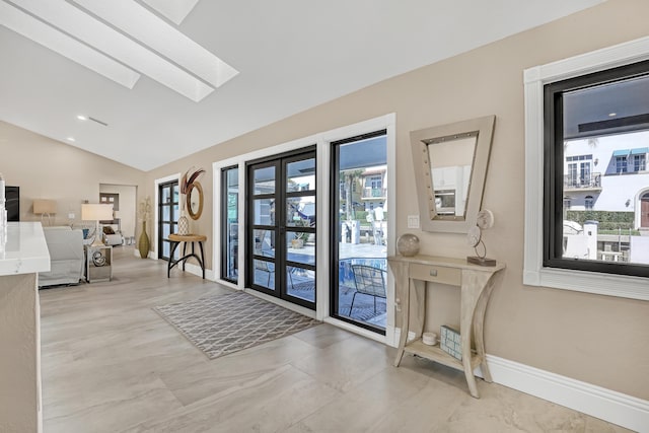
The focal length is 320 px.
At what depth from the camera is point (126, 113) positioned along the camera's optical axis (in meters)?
5.50

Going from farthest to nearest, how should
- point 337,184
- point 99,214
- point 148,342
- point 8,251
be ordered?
point 99,214, point 337,184, point 148,342, point 8,251

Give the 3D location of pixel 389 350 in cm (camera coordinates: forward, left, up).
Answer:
(284, -58, -119)

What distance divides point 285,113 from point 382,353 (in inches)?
117

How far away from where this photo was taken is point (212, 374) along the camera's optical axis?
7.94 feet

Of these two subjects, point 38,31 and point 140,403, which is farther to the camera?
point 38,31

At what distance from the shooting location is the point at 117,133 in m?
6.67

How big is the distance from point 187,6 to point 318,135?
1687 millimetres

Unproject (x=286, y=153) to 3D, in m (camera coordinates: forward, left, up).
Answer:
(4.24, 0.50, 0.83)

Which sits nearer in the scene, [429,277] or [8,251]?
[8,251]

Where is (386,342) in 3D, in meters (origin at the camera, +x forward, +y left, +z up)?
(2.95, -0.57, -1.16)

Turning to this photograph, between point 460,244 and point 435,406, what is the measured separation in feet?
3.78

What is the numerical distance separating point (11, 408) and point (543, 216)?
2.82m

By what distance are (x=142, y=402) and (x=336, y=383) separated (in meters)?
1.28

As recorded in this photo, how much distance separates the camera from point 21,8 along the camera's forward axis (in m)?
3.51

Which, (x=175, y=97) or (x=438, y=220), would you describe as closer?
(x=438, y=220)

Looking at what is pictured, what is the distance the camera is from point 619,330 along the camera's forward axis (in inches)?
73.6

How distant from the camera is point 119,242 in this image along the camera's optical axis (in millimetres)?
10195

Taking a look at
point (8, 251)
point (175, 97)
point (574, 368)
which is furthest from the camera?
point (175, 97)

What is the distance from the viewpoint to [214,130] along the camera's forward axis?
515 cm

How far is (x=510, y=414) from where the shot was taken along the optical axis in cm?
195

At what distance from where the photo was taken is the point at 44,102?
5832 millimetres

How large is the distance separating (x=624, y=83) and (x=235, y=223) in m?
5.04
